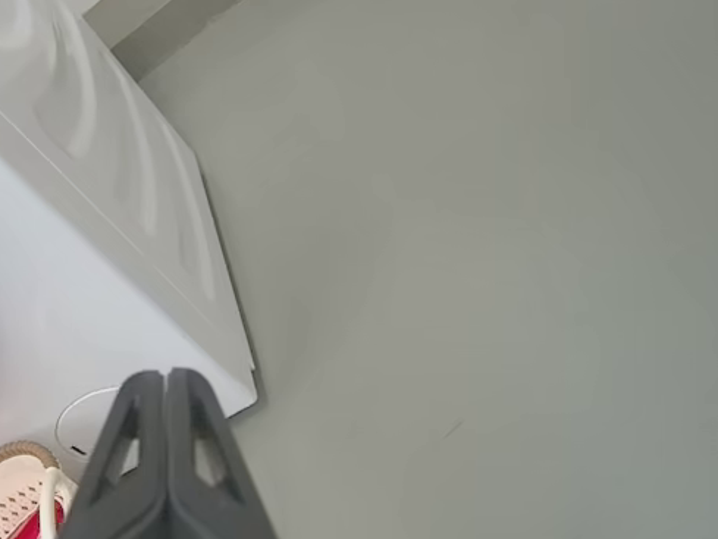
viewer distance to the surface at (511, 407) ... 20.0 inches
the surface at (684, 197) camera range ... 21.6 inches
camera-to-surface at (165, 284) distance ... 20.4 inches
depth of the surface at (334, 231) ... 27.1 inches
